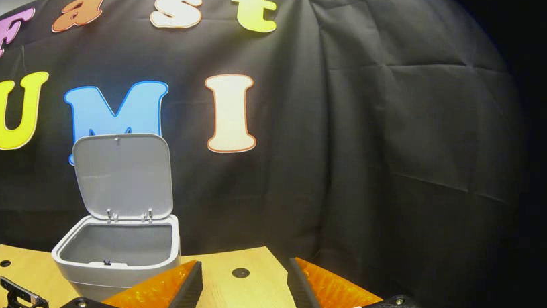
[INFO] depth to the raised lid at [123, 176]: 342 mm
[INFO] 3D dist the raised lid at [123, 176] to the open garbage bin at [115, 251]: 208 mm
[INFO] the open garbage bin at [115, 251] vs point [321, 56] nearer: the open garbage bin at [115, 251]
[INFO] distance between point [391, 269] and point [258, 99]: 862 mm
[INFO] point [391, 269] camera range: 594 mm
